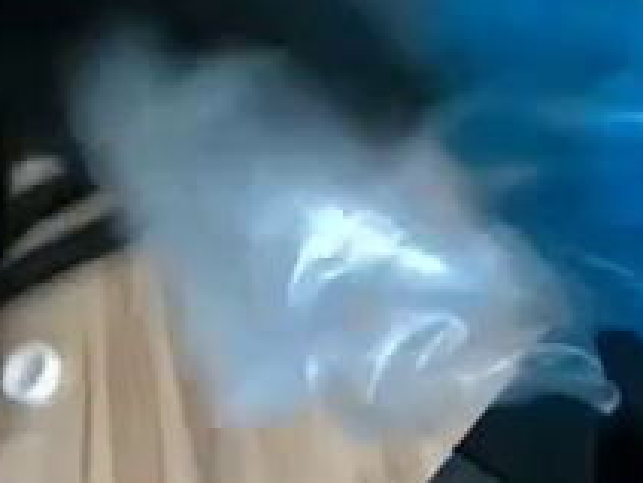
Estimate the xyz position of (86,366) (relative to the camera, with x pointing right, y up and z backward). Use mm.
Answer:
(-138, -75, -638)

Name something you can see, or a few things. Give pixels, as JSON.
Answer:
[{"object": "crinkled clear plastic bag", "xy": [426, 259]}]

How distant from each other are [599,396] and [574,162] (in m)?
0.035

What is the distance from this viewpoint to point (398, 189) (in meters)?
0.113

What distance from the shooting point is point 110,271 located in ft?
2.186

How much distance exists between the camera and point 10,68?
11.4cm

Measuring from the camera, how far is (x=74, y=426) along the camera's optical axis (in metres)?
0.620

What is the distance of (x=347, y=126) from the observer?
0.363ft

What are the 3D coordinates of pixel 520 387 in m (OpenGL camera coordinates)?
(0.018, -0.013, -0.089)

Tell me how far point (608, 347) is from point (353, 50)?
0.136 ft

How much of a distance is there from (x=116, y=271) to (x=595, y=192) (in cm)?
57.6

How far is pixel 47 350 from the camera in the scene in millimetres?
657

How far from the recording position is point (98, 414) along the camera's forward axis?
0.616m

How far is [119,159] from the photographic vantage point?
116 millimetres

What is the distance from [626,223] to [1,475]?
58.0 centimetres
